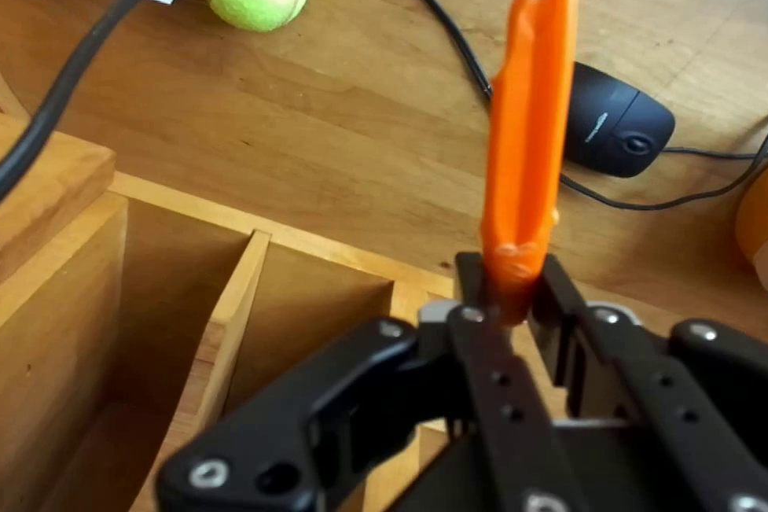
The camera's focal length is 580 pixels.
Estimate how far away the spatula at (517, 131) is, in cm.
13.3
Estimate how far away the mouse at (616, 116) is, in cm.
37.8
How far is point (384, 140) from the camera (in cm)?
42.1
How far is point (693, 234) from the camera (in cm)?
44.4
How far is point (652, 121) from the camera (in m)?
0.378
